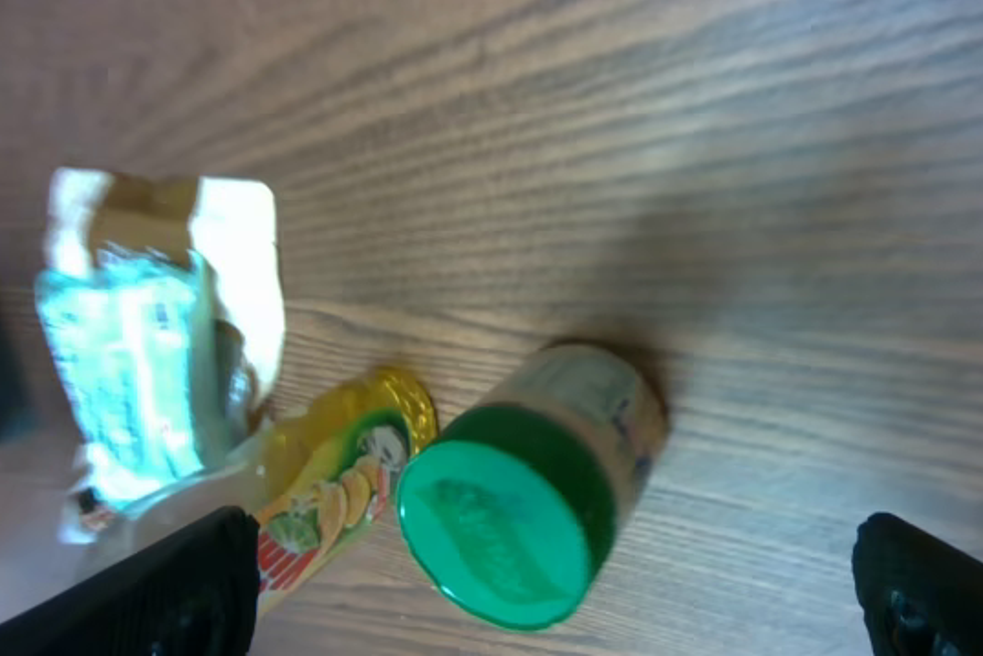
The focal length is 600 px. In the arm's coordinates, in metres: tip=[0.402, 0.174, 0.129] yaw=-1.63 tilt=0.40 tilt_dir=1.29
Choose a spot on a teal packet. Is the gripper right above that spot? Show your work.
Teal packet: pixel (127, 317)
Where the gripper would land: (716, 305)
Gap right in the image ≈ -0.274 m
Gap up in the image ≈ -0.030 m
Image right, in the arm's axes = (cos(yaw), sin(yaw)) = (cos(-1.63), sin(-1.63)) = (-0.059, -0.998)
Image up, in the arm's axes = (-sin(yaw), cos(yaw)) = (0.998, -0.059)
Move = gap right × image right + gap up × image up = -0.274 × (-0.059, -0.998) + (-0.030) × (0.998, -0.059) = (-0.014, 0.275) m
Target = tip + move = (0.402, 0.174) + (-0.014, 0.275) = (0.388, 0.449) m
Distance to move = √((-0.014)² + 0.275²) = 0.275 m
Lined up (within 0.02 m)? 0.275 ≥ 0.02, so no
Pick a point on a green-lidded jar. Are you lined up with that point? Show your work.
Green-lidded jar: pixel (522, 488)
Where the gripper would land: (716, 305)
Gap right in the image ≈ -0.036 m
Gap up in the image ≈ -0.033 m
Image right, in the arm's axes = (cos(yaw), sin(yaw)) = (cos(-1.63), sin(-1.63)) = (-0.059, -0.998)
Image up, in the arm's axes = (-sin(yaw), cos(yaw)) = (0.998, -0.059)
Move = gap right × image right + gap up × image up = -0.036 × (-0.059, -0.998) + (-0.033) × (0.998, -0.059) = (-0.031, 0.038) m
Target = tip + move = (0.402, 0.174) + (-0.031, 0.038) = (0.371, 0.212) m
Distance to move = √((-0.031)² + 0.038²) = 0.049 m
Lined up (within 0.02 m)? 0.049 ≥ 0.02, so no
